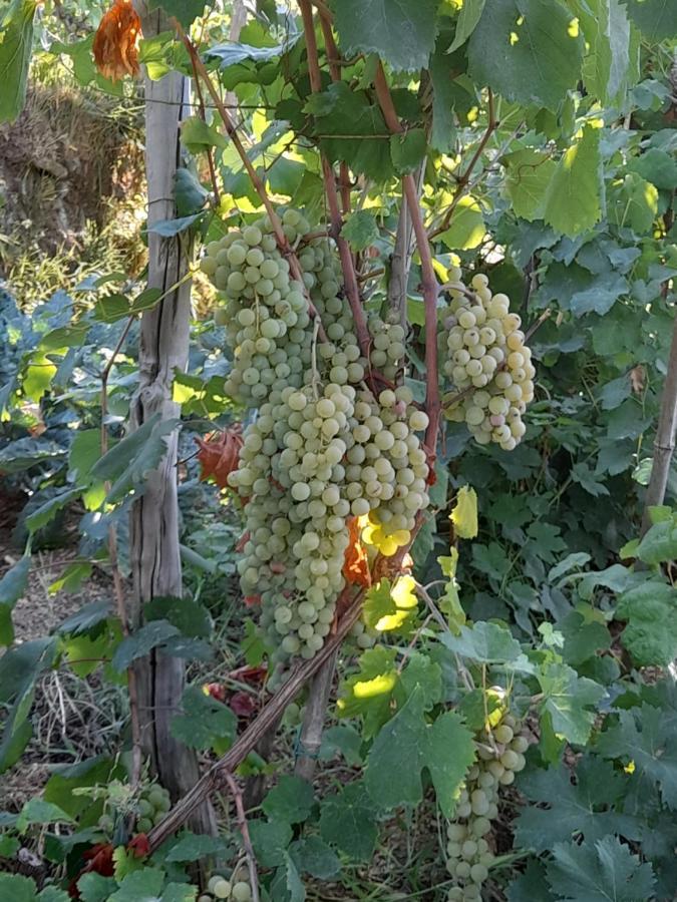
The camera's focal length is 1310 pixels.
What distance is the vine branch near 425,272 from the camera at?

1.003 m

Is the green grape leaf near 418,756 small enough across to fit a 0.2 m opening? Answer yes or no.

Yes

Next: overall length of the bunch of green grapes near 310,430.

0.338 m

